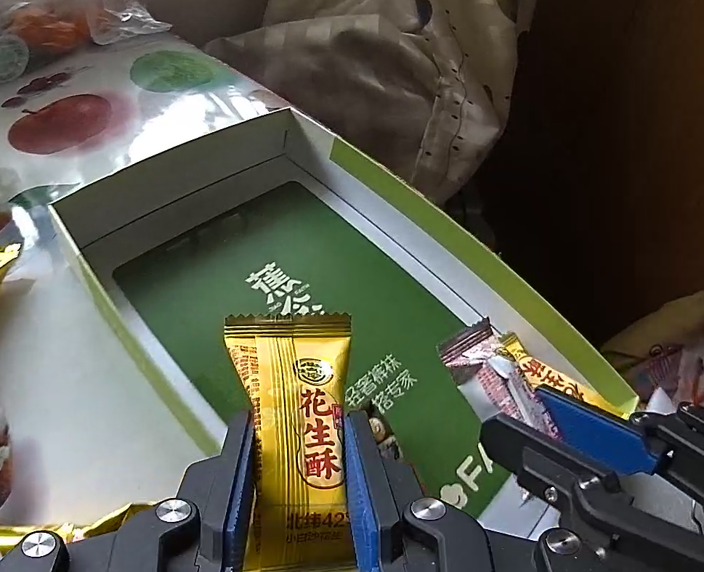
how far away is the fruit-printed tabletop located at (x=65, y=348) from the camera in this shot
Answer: Around 16.2cm.
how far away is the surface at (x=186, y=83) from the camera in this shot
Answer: Around 31.5cm.
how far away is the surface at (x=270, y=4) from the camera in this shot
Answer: Around 55.5cm.
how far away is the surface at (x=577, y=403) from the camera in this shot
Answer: Around 14.7cm.
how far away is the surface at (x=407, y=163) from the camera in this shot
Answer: Around 57.1cm.
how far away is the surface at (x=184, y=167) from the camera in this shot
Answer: Around 21.4cm.
